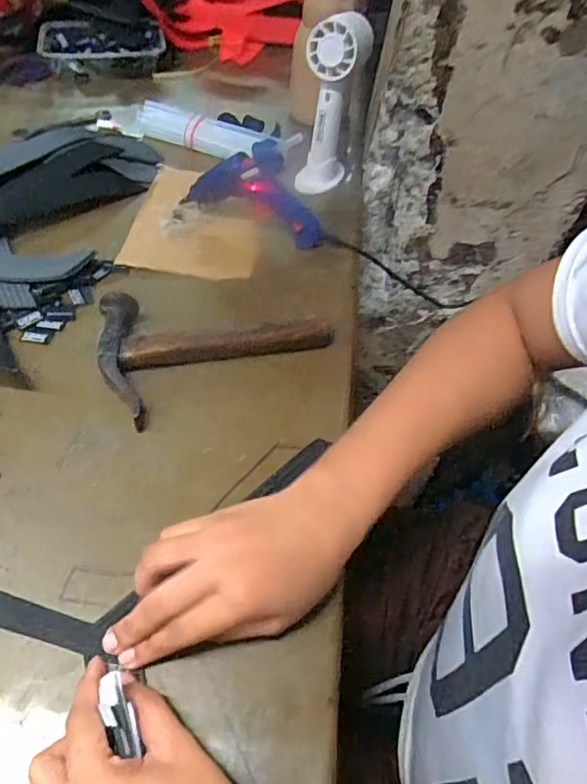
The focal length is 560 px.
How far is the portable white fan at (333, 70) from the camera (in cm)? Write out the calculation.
Endpoints: (346, 11), (309, 195)
True span ≈ 19.3 cm
Apparent span = √((346 − 309)² + (195 − 11)²) = 188 px
Depth = focal length × true span / apparent span = 560 × 19.3 / 188 = 57.5 cm
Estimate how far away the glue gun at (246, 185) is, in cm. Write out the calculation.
Endpoints: (193, 183), (323, 235)
True span ≈ 13.3 cm
Apparent span = √((323 − 193)² + (235 − 183)²) = 140 px
Depth = focal length × true span / apparent span = 560 × 13.3 / 140 = 53.2 cm
